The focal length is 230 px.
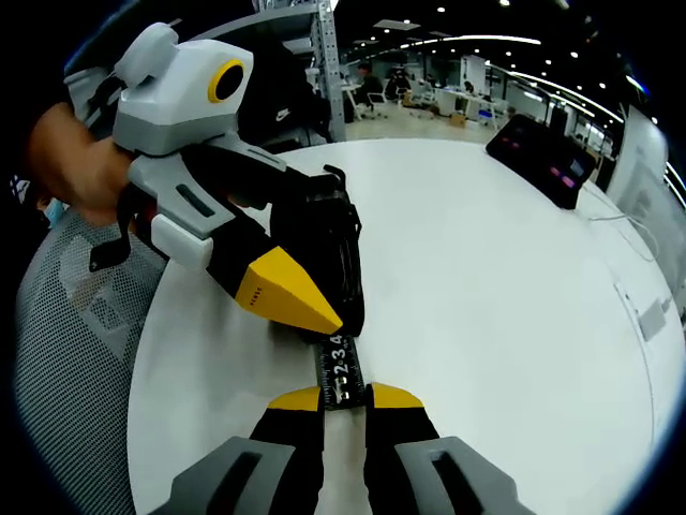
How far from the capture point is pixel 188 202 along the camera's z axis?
0.296ft

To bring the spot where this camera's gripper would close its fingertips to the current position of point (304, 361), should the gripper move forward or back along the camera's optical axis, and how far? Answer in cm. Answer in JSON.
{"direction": "forward", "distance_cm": 2.2}

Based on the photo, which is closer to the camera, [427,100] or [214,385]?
[214,385]

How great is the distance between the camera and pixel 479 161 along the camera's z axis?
1.095ft

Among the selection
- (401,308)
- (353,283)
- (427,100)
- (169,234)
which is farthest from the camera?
(427,100)

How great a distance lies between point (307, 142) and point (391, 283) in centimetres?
102.6

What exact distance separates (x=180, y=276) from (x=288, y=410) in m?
0.228

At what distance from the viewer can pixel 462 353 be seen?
0.444 ft

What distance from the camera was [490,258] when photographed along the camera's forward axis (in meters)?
0.184

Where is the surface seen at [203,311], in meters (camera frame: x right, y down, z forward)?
(-0.133, 0.036, 0.181)

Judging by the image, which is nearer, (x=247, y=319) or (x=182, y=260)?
(x=182, y=260)

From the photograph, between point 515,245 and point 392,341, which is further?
point 515,245

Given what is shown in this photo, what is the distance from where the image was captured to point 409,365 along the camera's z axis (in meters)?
0.137

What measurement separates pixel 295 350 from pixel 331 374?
0.047m

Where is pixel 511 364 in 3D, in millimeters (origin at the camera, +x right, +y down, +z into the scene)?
(118, 65, 120)

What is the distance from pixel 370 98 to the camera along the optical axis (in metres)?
3.499

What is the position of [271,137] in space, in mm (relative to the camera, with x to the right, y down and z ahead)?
(-328, -599, 843)

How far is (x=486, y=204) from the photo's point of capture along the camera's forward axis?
243 mm

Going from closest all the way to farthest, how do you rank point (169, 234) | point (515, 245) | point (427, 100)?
1. point (169, 234)
2. point (515, 245)
3. point (427, 100)

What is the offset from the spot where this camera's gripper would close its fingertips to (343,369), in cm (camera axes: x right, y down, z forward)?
(-0.5, -0.8, -0.8)

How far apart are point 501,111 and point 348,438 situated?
5171mm

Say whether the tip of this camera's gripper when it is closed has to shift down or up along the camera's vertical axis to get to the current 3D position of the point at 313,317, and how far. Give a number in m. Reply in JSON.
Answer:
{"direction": "up", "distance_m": 0.040}

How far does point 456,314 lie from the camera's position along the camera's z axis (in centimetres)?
15.5

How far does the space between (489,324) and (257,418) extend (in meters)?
0.178

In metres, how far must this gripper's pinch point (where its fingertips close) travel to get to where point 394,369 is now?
0.030

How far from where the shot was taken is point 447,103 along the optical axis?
283.1 cm

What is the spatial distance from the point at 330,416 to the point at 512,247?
23.0 centimetres
